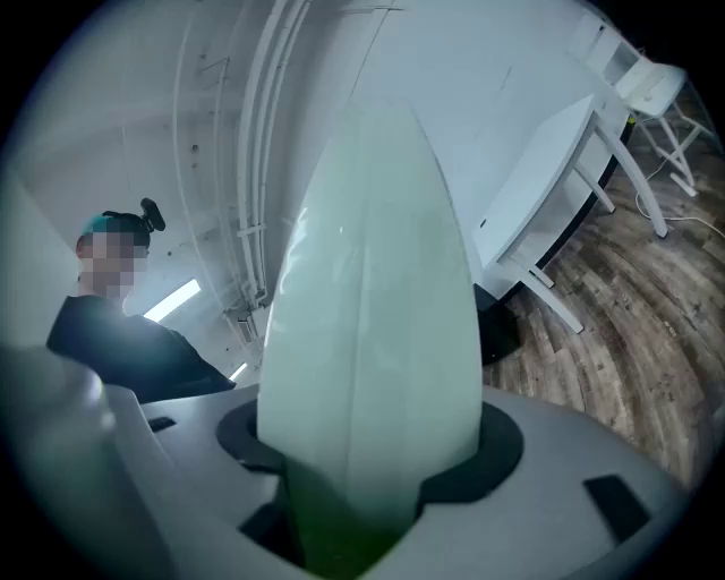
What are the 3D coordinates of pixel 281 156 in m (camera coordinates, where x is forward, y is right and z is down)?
(1.522, -0.910, -1.472)

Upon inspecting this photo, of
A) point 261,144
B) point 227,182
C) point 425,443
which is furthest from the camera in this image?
point 227,182

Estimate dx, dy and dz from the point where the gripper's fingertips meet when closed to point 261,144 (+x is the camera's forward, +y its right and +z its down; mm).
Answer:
(1034, -921, -1368)

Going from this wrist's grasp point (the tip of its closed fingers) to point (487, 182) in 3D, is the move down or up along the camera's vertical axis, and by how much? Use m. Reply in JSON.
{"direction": "up", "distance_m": 0.834}

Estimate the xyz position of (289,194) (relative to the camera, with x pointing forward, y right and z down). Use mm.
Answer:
(1775, -867, -1113)

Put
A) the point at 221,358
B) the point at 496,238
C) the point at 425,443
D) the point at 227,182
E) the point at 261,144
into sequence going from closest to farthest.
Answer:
the point at 425,443
the point at 496,238
the point at 261,144
the point at 227,182
the point at 221,358

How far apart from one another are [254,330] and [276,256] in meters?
1.612

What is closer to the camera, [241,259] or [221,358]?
[241,259]

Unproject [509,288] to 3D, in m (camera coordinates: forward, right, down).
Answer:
(1.192, 1.236, -0.004)

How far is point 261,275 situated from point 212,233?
3.054 ft

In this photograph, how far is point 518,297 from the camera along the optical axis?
124.1cm

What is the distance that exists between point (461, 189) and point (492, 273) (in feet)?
2.356

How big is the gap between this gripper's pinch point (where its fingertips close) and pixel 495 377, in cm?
147.9

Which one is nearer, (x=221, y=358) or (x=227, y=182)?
(x=227, y=182)

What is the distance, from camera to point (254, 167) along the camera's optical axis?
1251mm

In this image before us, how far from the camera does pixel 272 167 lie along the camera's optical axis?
5.373 ft

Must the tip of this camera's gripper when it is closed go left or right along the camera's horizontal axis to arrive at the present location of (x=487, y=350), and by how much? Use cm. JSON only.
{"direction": "right", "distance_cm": 94.1}

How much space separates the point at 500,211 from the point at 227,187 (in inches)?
106.00

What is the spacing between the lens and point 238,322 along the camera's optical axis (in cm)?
254.6

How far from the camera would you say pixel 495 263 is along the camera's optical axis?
0.640m

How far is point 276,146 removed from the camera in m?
1.464

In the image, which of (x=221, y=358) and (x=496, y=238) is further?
(x=221, y=358)

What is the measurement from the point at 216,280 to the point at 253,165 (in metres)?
1.905

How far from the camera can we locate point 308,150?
137.6 cm

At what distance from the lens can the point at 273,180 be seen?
1749 mm

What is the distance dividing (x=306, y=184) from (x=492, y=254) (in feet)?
5.918

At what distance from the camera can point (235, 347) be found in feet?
10.502
